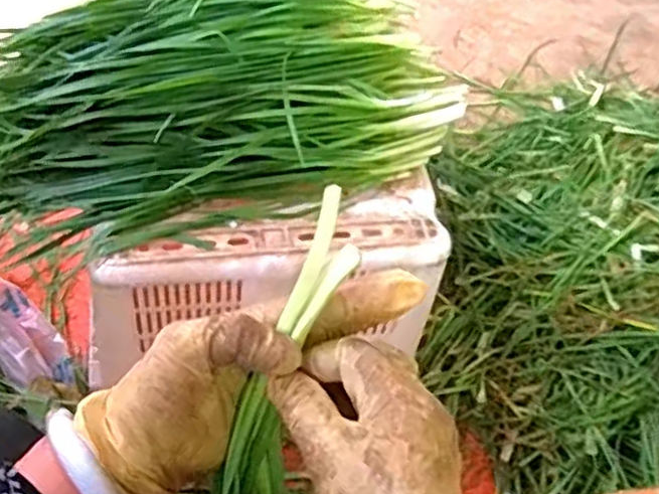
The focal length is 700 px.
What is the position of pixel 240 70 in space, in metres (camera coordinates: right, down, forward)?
(-0.095, -0.182, 0.735)

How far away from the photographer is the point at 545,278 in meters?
1.061

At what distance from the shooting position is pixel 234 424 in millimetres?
343

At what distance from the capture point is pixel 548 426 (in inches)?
37.68

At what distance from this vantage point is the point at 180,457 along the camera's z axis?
1.073ft

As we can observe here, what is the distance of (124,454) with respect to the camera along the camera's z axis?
12.28 inches

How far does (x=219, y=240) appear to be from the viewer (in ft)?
2.345

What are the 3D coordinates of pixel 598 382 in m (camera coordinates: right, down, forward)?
(0.348, 0.182, 0.984)

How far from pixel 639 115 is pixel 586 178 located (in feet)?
0.462

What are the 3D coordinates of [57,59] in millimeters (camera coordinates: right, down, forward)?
(-288, -198, 721)

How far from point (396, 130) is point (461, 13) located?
2.802 feet

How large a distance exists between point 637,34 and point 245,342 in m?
1.460

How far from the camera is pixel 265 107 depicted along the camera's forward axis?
73.9cm

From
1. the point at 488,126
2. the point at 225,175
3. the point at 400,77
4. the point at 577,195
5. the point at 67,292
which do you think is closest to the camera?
the point at 225,175

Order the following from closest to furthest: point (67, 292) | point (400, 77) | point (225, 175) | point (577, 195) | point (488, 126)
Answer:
point (225, 175) → point (400, 77) → point (67, 292) → point (577, 195) → point (488, 126)

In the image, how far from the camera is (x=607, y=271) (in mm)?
1040

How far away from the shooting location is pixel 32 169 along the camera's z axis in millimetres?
725

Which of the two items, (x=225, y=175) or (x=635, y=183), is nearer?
(x=225, y=175)

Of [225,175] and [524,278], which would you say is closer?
[225,175]

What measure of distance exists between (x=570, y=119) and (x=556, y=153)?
126 millimetres

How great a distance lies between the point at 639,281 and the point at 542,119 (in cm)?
42.1

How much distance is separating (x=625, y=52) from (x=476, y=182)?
51.1 cm

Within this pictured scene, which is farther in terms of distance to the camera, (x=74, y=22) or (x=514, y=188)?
(x=514, y=188)
